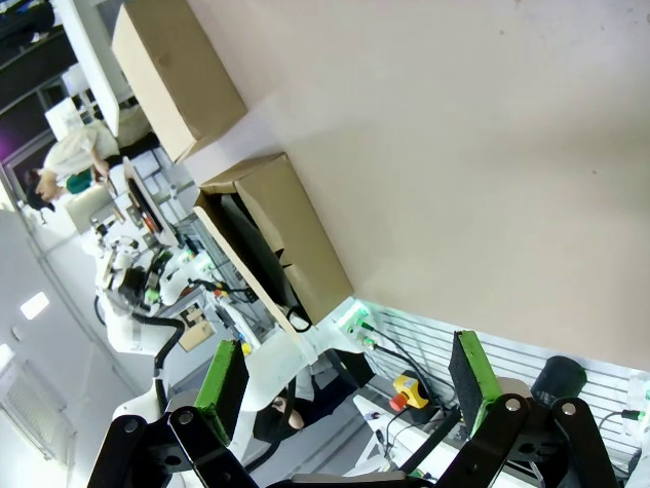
- the surface at 31,94 depth value: 174.7 inches
- the surface at 450,20 depth value: 8.1 inches
- the surface at 26,216 depth value: 183.8 inches
- the surface at 429,222 depth value: 13.7 inches
- the surface at 328,208 depth value: 19.0 inches
